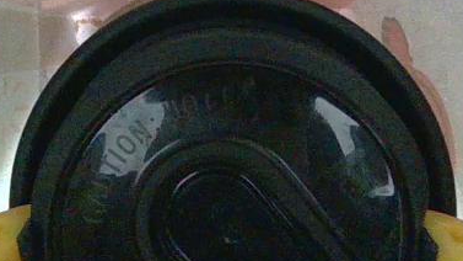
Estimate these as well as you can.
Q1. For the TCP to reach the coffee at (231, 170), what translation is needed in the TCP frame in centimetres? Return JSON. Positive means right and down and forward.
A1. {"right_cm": 0.1, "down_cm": -2.0, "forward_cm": -0.4}

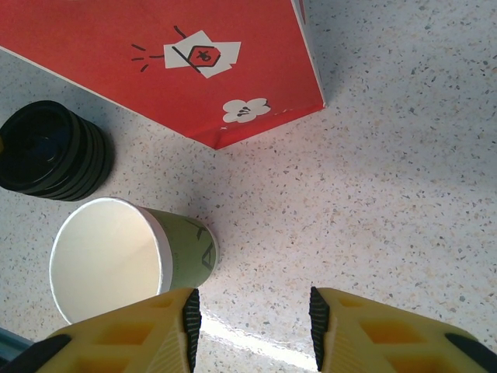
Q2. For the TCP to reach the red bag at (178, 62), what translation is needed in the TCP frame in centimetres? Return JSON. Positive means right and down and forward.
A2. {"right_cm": -3.8, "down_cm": -6.2, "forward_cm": 9.8}

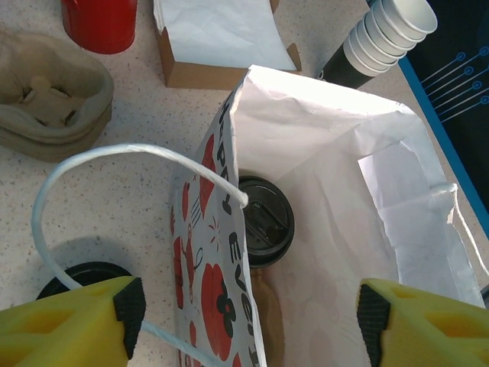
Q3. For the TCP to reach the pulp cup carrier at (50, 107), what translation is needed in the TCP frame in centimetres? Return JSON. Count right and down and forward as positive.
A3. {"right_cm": -20.7, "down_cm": -0.4, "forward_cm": 23.6}

